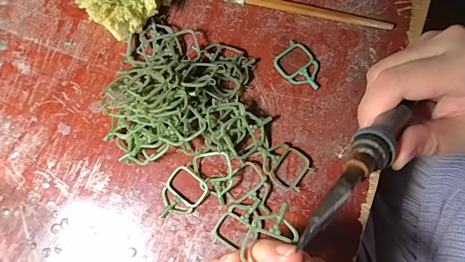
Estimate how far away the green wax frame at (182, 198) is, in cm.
23.6
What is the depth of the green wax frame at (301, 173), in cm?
24.1
